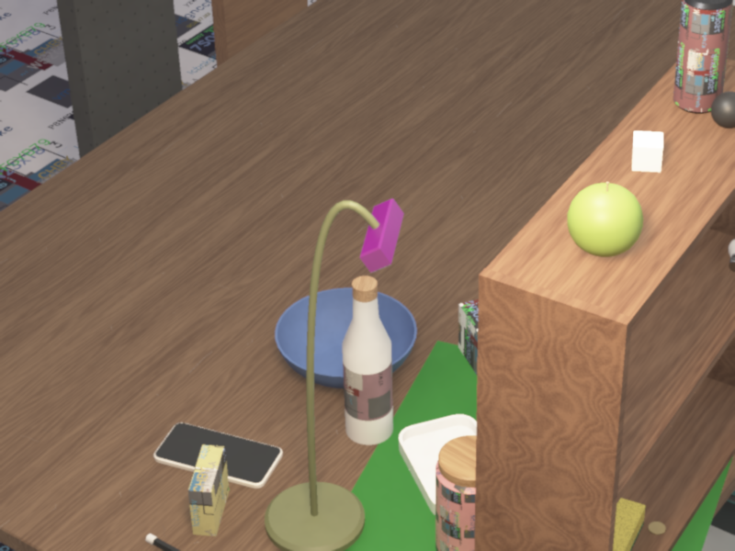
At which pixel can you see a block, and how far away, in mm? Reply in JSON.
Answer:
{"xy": [647, 151], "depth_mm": 1797}

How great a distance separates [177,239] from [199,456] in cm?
55.8

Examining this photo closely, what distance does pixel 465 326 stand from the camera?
227.8 cm

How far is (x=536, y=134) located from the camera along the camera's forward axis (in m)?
2.749

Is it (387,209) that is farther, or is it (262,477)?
(262,477)

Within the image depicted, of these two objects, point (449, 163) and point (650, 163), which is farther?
point (449, 163)

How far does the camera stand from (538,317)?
1.663 meters

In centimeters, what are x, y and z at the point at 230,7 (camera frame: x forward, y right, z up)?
(365.8, -28.9, 56.3)

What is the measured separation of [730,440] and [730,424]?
29mm

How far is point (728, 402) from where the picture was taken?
7.239 feet

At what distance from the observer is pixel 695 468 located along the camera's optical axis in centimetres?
211.1

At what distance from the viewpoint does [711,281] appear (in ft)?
6.673

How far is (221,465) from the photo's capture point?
2.066 m

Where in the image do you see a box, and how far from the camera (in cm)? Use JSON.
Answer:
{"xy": [209, 490], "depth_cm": 201.6}

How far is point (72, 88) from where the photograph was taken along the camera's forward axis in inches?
119.10

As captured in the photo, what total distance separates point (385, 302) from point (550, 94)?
0.670 metres

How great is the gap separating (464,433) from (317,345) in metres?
0.260

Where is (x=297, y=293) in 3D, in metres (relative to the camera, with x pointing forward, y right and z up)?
(2.434, -0.098, -0.025)

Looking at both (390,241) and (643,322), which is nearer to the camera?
(390,241)
